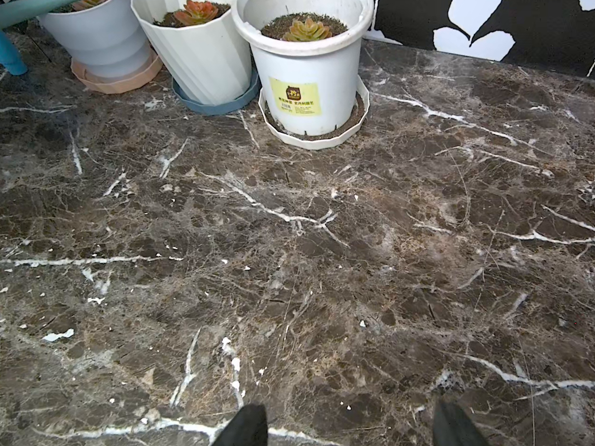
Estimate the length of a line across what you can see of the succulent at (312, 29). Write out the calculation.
Physical size ≈ 5.2 cm
Opposite edges: (289, 29), (330, 29)
Apparent size = 330 - 289 = 41 px
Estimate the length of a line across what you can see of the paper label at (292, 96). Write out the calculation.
Physical size ≈ 6.2 cm
Opposite edges: (273, 94), (319, 100)
Apparent size = √((319 - 273)² + (100 - 94)²) = 46 px
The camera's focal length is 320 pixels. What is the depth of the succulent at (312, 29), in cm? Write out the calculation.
Depth = focal length × physical size / apparent size = 320 × 5.2 / 41 = 40.6 cm
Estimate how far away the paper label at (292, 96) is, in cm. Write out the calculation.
Depth = focal length × physical size / apparent size = 320 × 6.2 / 46 = 43.1 cm
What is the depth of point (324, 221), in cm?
41.1
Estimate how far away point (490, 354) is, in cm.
34.4
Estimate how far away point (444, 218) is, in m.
0.419
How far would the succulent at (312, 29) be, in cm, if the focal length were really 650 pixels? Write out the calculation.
Depth = focal length × physical size / apparent size = 650 × 5.2 / 41 = 82.4 cm
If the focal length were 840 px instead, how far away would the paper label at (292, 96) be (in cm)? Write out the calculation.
Depth = focal length × physical size / apparent size = 840 × 6.2 / 46 = 113.2 cm
